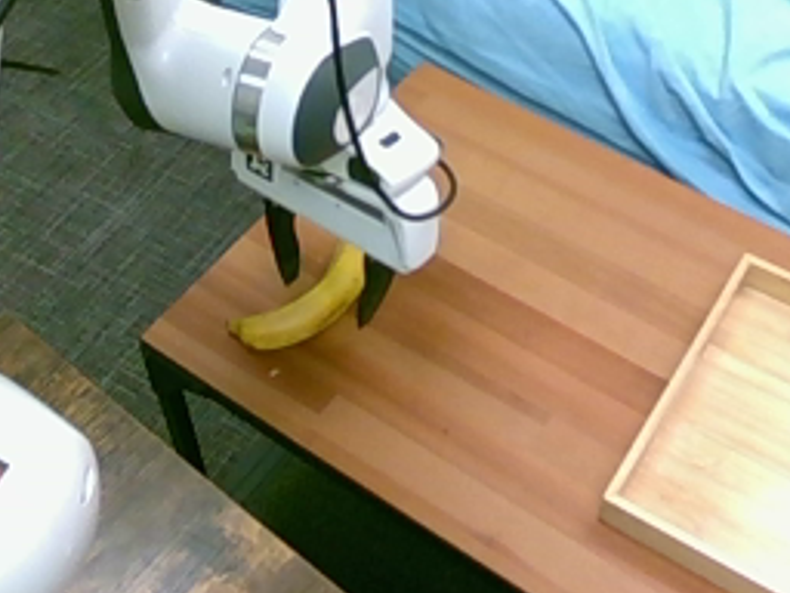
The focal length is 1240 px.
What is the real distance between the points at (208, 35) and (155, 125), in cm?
7.8
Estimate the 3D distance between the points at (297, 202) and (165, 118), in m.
0.20
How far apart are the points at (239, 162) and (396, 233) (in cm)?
17.4
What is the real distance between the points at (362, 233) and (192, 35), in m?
0.24
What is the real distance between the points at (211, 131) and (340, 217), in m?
0.19
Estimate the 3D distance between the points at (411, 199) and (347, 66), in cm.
15.9
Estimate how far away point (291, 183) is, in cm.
105.2
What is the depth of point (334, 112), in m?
0.85
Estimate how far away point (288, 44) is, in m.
0.86
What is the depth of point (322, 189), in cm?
103.0
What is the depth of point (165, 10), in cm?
81.8
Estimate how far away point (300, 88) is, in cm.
84.5
